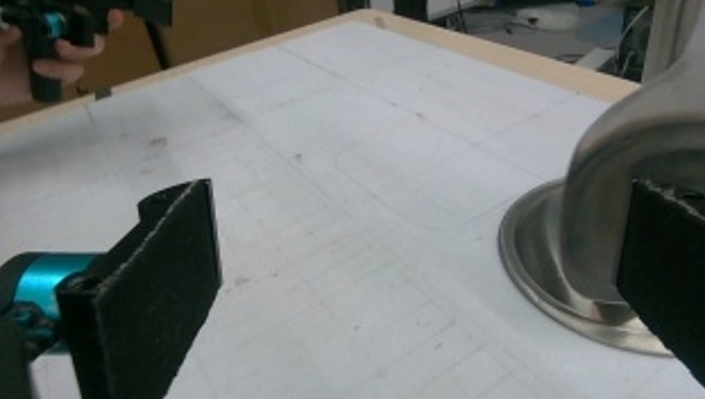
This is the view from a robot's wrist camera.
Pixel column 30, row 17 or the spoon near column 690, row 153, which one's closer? spoon near column 690, row 153
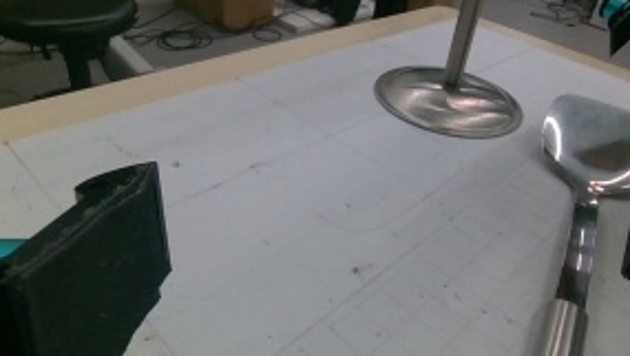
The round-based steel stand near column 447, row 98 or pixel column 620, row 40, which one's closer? pixel column 620, row 40
